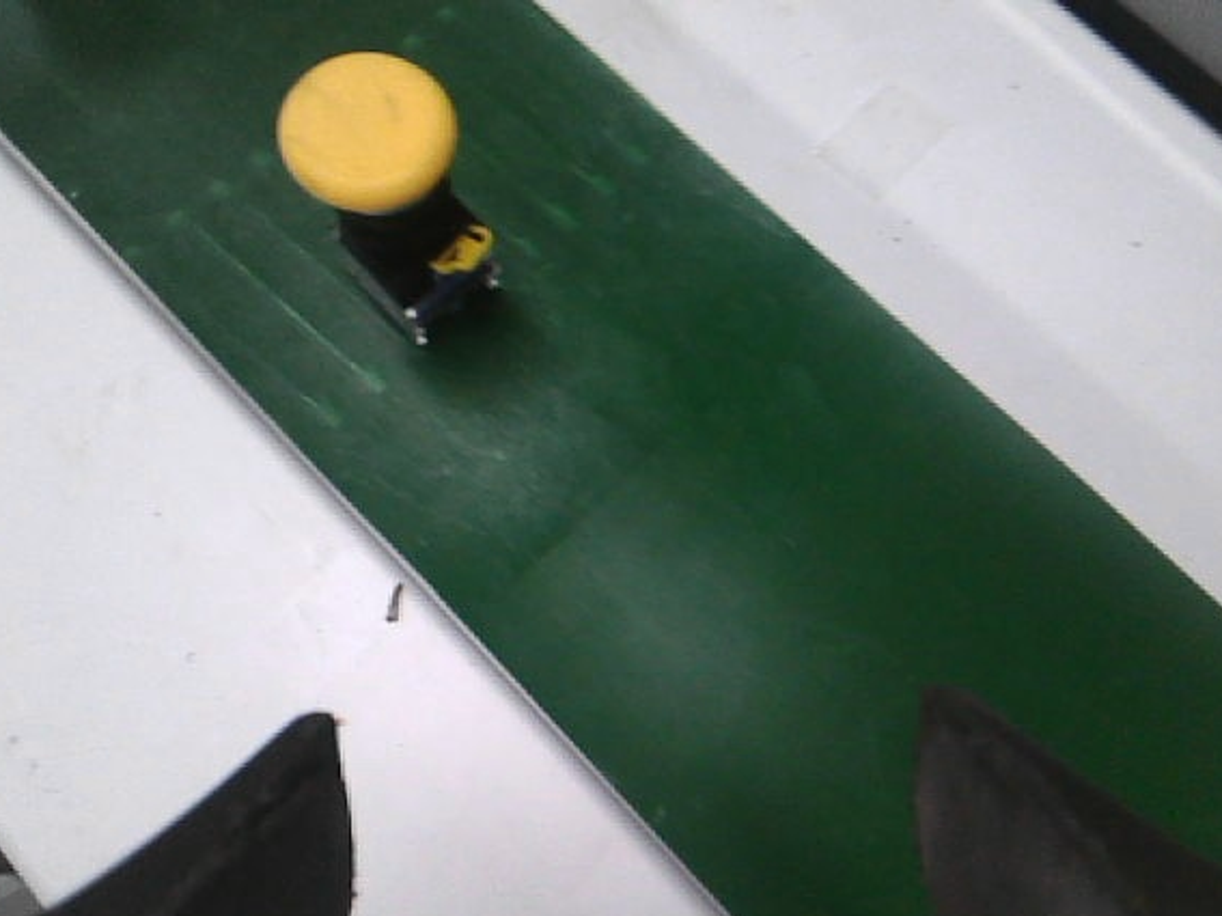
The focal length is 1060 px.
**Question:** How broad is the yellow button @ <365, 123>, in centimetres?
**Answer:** About 3.8 cm

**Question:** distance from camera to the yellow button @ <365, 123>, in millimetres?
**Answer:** About 230 mm

